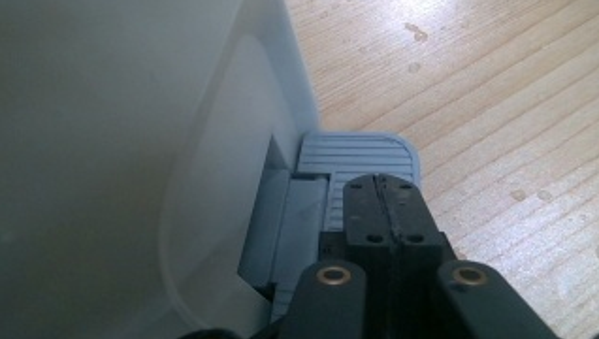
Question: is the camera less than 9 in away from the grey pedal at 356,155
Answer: Yes

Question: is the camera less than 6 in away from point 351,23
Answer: No

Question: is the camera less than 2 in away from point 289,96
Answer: No

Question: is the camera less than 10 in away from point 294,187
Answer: Yes

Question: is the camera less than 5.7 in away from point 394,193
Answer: Yes

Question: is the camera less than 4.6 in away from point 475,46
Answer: No

